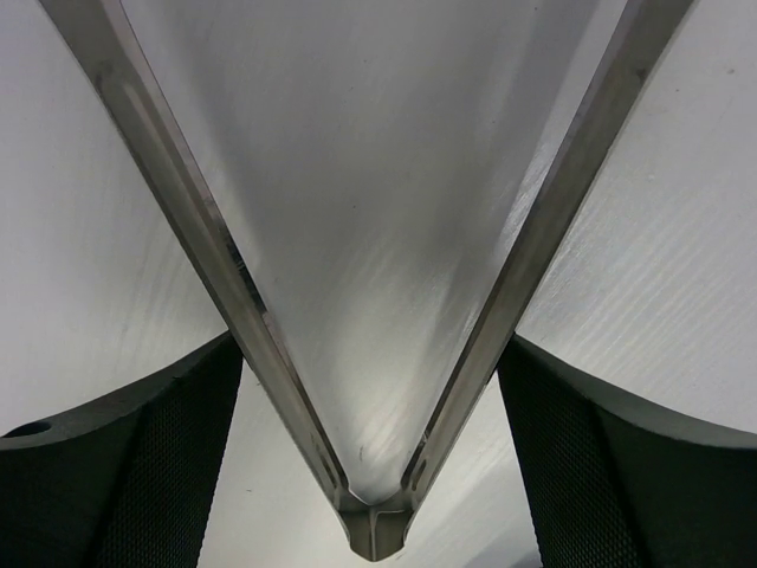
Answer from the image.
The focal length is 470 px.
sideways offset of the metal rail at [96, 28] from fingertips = 62 millimeters left
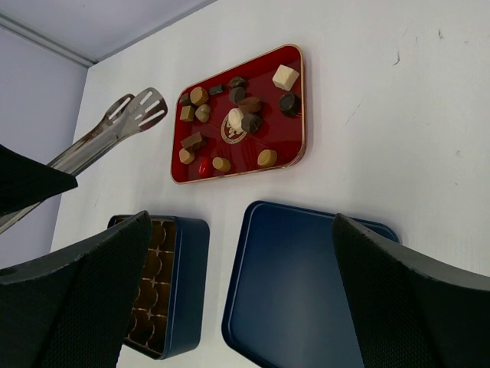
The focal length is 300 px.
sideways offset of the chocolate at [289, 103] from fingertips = 56 millimeters right
